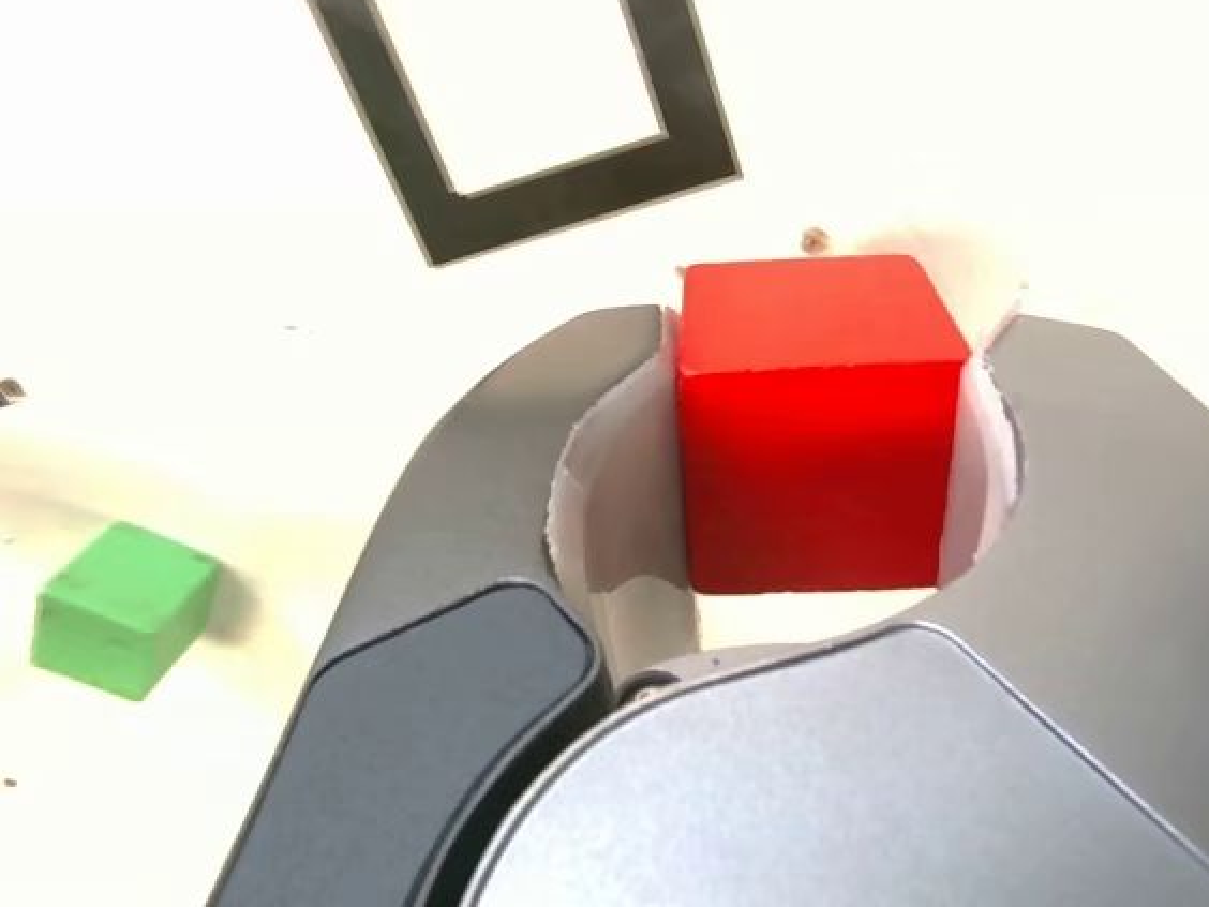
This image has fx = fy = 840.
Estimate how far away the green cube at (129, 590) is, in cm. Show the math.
Real size ≈ 5.4 cm
Edges: (96, 684), (150, 533)
Size in the image = √((150 - 96)² + (684 - 533)²) = 160 px
Depth = focal length · real size / size in the image = 840 · 5.4 / 160 = 28.4 cm
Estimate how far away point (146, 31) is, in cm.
22.6
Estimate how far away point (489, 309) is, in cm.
25.4
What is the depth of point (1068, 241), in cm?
22.6
